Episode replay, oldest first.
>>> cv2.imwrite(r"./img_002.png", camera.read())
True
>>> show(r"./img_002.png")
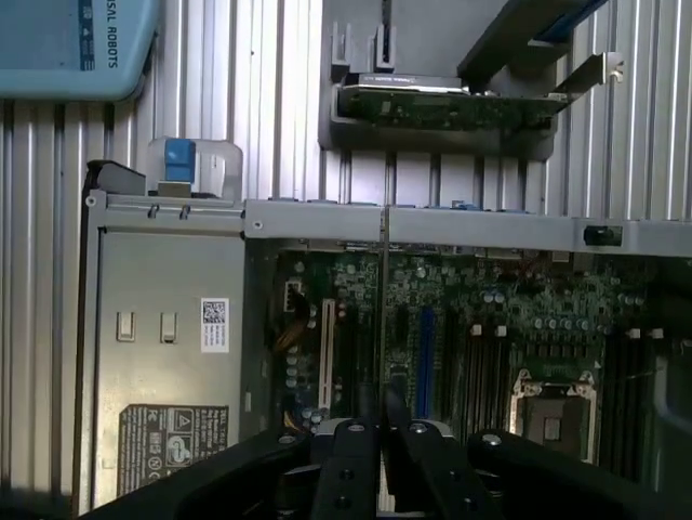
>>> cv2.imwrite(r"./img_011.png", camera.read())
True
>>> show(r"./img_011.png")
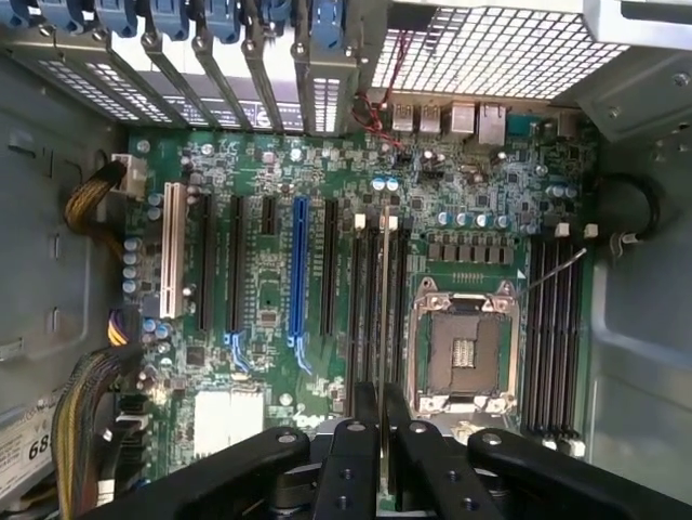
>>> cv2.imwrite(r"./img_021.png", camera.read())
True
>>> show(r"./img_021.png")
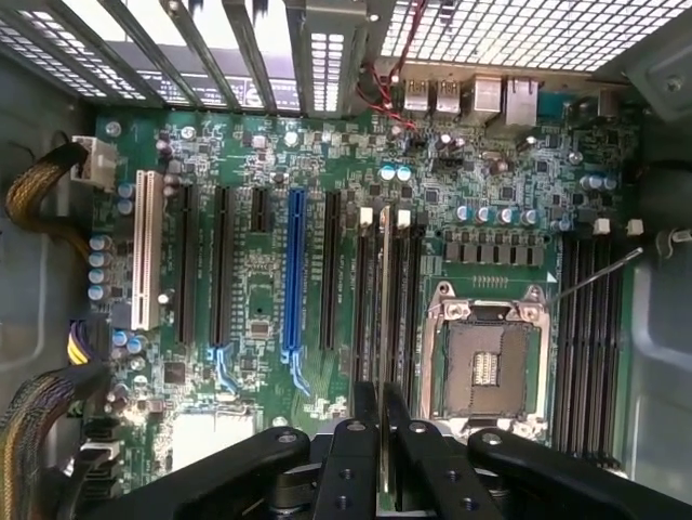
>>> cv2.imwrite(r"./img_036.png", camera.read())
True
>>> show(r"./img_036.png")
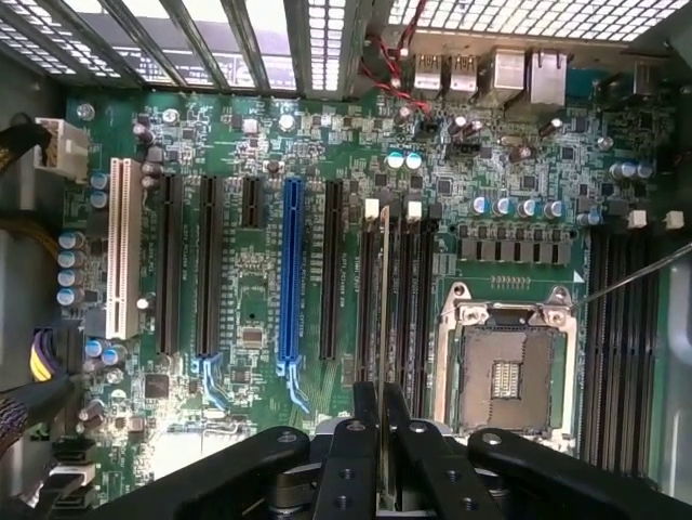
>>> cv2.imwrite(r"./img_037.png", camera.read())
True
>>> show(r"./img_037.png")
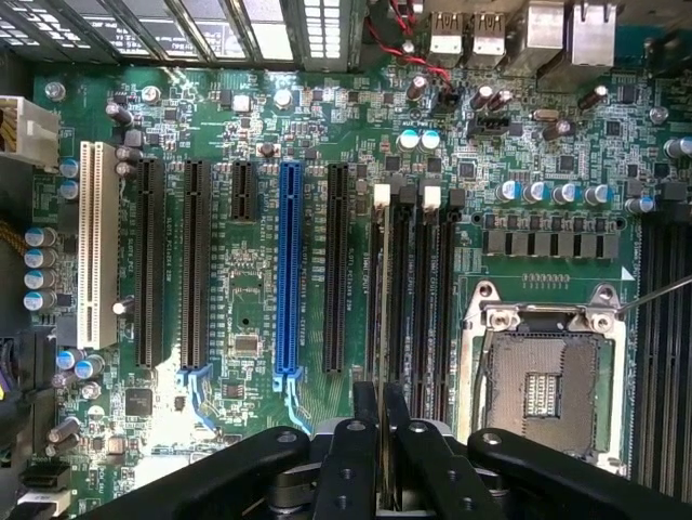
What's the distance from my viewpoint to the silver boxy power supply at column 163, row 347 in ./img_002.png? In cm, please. From where the picture was taken, the silver boxy power supply at column 163, row 347 in ./img_002.png is about 19.6 centimeters away.
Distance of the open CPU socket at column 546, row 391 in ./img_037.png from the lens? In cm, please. The open CPU socket at column 546, row 391 in ./img_037.png lies at roughly 19.2 centimeters from the camera.
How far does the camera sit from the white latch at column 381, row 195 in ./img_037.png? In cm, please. Seen from the camera, the white latch at column 381, row 195 in ./img_037.png lies at a depth of 17.2 centimeters.
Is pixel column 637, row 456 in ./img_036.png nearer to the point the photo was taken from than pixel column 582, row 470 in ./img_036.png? no
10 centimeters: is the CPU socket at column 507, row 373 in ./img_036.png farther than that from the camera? yes
